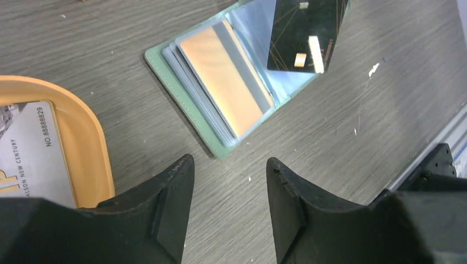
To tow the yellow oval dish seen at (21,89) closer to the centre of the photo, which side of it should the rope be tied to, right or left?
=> right
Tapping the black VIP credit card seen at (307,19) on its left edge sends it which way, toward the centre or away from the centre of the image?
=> away from the centre
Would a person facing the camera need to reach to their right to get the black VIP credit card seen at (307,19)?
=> no
